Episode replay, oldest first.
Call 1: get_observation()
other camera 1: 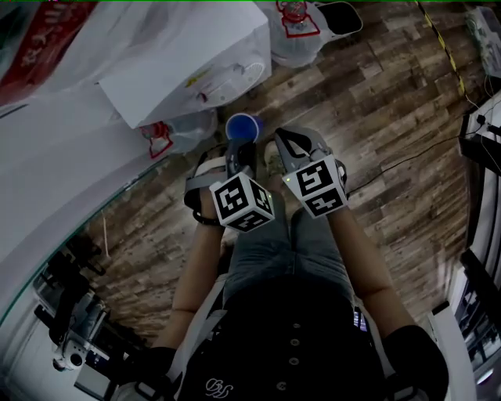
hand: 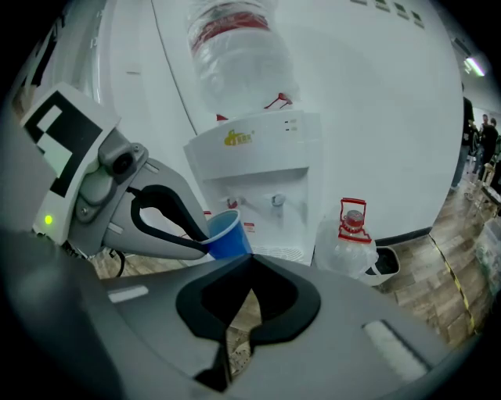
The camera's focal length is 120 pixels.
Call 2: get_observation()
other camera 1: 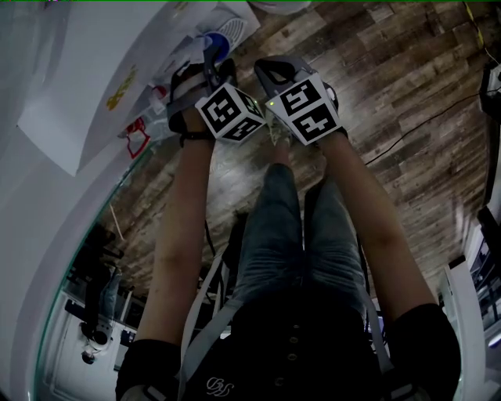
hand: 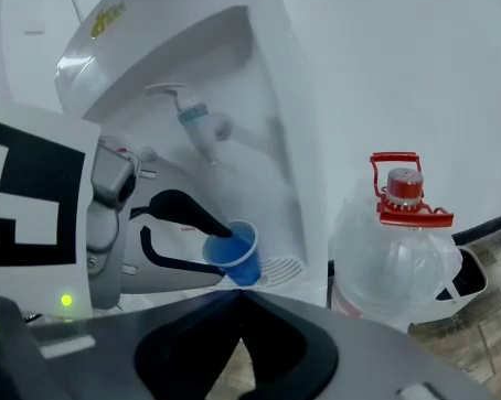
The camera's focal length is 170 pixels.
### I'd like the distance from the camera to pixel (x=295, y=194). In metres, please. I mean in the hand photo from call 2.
0.169

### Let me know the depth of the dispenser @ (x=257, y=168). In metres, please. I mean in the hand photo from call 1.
0.228

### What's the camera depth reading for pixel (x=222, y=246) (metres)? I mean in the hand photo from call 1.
0.127

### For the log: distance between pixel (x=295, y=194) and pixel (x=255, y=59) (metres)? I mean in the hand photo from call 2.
0.130

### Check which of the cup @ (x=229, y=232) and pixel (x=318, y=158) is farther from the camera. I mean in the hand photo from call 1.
pixel (x=318, y=158)

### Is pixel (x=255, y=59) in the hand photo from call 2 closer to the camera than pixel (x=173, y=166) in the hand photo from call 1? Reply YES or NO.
YES

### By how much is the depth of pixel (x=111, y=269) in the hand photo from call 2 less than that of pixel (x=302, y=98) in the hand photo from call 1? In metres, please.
0.172

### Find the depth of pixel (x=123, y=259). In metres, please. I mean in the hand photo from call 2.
0.080

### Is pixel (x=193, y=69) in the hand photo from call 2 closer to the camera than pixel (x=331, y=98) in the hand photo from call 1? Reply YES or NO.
YES

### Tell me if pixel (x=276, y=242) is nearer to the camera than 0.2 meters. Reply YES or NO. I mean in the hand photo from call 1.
NO

